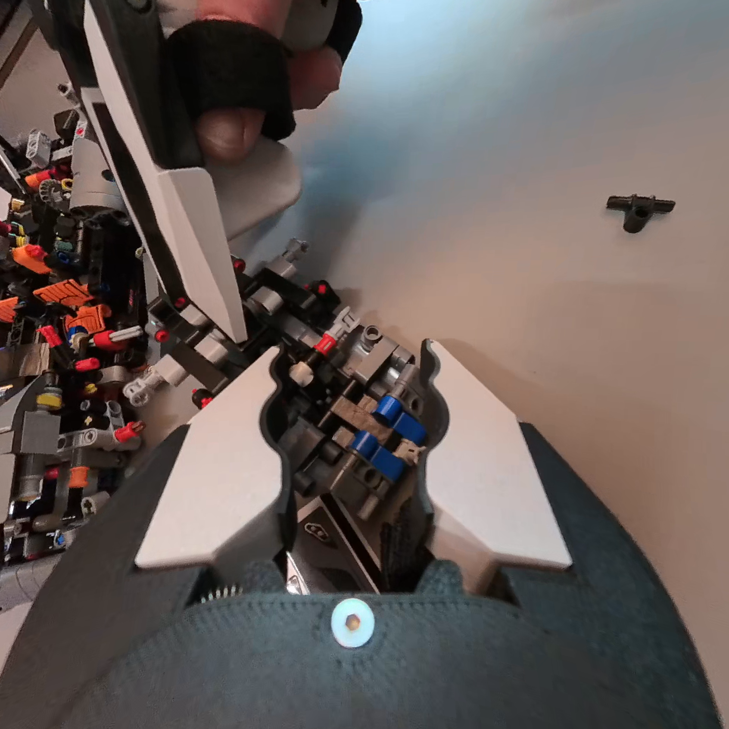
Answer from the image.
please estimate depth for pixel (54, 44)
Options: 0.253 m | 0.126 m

0.126 m

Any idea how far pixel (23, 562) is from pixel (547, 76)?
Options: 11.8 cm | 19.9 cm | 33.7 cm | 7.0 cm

33.7 cm

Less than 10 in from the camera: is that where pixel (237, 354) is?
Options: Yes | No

Yes

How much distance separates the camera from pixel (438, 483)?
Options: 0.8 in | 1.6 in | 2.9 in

2.9 in

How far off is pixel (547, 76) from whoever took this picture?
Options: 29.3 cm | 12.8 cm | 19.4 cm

19.4 cm

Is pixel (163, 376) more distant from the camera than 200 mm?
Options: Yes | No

No

